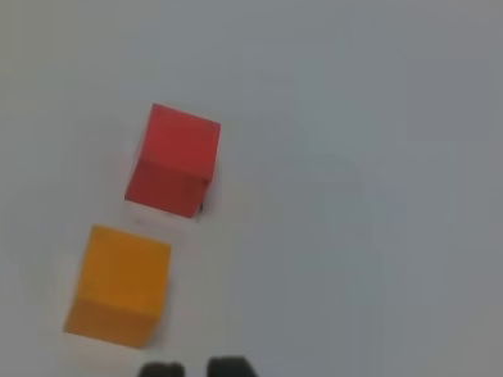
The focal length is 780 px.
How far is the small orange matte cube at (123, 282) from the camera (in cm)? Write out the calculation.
True span ~ 5.2 cm
Edge pixels: (108, 340), (136, 236)
Span in the image = sqrt((136 - 108)**2 + (340 - 236)**2) = 108 px
Depth = focal length * true span / span in the image = 780 * 5.2 / 108 = 37.6 cm
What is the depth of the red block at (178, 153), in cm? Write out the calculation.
True span ~ 5.4 cm
Edge pixels: (162, 209), (190, 114)
Span in the image = sqrt((190 - 162)**2 + (209 - 114)**2) = 99 px
Depth = focal length * true span / span in the image = 780 * 5.4 / 99 = 42.5 cm
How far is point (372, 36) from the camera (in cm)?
57.8
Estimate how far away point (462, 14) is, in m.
0.63
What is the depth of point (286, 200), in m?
0.46
